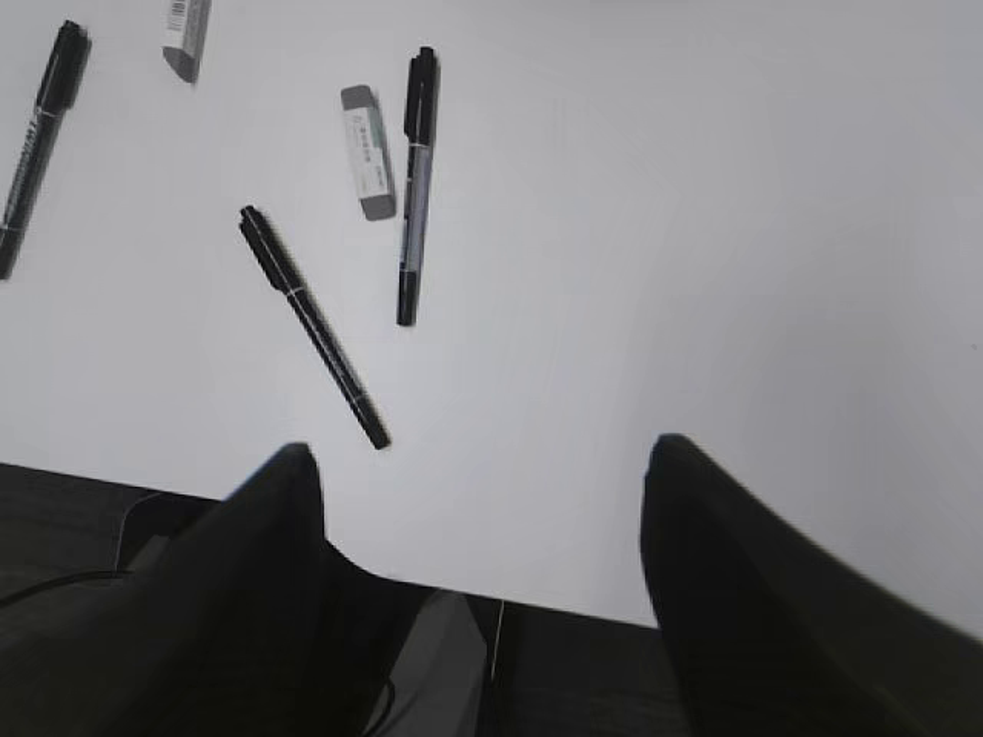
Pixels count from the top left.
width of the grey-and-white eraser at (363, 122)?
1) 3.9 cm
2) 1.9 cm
2)
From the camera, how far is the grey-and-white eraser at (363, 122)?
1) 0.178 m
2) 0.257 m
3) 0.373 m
3)
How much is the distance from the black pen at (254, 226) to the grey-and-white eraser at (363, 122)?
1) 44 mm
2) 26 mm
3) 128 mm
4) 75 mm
4)
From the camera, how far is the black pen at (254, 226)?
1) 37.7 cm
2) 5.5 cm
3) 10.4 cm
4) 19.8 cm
1)
